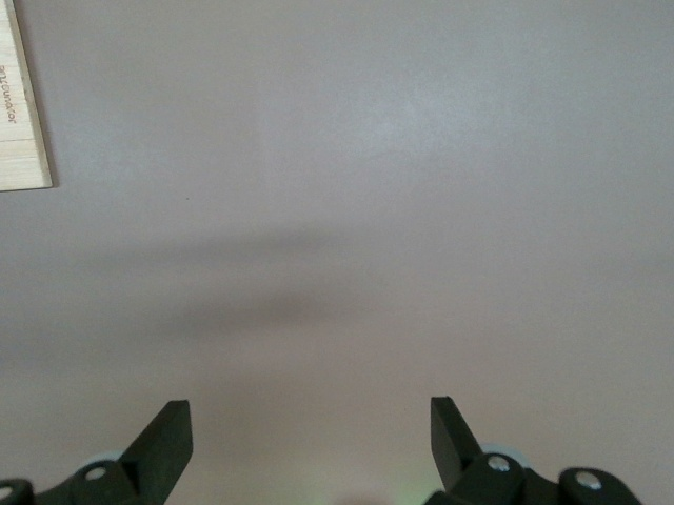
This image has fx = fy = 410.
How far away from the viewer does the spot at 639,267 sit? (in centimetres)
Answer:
Looking through the camera, the spot at 639,267 is about 56.9 centimetres away.
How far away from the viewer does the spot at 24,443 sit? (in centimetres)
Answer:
Looking through the camera, the spot at 24,443 is about 65.2 centimetres away.
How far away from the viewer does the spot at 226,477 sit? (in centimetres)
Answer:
Looking through the camera, the spot at 226,477 is about 65.8 centimetres away.
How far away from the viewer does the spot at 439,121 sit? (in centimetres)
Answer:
Looking through the camera, the spot at 439,121 is about 53.4 centimetres away.
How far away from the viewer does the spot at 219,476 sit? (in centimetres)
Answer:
Looking through the camera, the spot at 219,476 is about 65.8 centimetres away.
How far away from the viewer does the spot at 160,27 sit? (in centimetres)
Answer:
Looking through the camera, the spot at 160,27 is about 51.6 centimetres away.
